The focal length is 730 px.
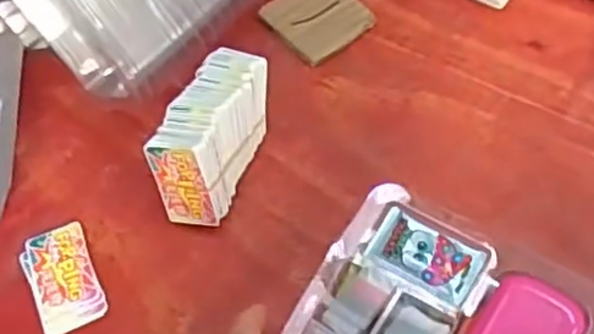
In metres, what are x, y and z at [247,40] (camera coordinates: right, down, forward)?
(-0.032, -0.083, 0.489)

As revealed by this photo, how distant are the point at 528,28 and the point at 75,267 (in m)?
0.317

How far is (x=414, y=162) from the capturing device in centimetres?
42.7

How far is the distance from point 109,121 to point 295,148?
11.9cm

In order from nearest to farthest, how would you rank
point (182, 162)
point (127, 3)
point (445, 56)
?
point (182, 162), point (127, 3), point (445, 56)

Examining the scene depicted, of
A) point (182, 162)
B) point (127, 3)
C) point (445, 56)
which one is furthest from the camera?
point (445, 56)

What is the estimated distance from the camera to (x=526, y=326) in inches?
12.68

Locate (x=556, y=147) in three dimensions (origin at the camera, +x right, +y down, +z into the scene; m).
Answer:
(0.154, -0.012, 0.419)

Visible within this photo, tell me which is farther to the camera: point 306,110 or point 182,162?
point 306,110

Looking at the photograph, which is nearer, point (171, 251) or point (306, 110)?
point (171, 251)

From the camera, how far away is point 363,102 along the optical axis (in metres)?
0.456

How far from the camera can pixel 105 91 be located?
1.530 feet

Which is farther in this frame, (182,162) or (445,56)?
(445,56)

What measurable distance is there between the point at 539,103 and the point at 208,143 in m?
0.204

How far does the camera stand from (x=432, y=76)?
1.520 ft

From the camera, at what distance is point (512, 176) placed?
16.24 inches

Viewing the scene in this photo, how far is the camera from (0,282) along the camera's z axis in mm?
410

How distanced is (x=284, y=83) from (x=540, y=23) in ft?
0.577

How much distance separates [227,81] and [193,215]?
7.6cm

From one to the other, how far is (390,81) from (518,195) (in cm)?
11.4

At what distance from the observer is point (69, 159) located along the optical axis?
1.497 feet

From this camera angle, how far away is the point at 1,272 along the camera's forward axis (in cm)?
41.2

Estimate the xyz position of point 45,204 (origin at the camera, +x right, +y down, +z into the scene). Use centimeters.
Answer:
(-14.2, 2.2, 43.6)
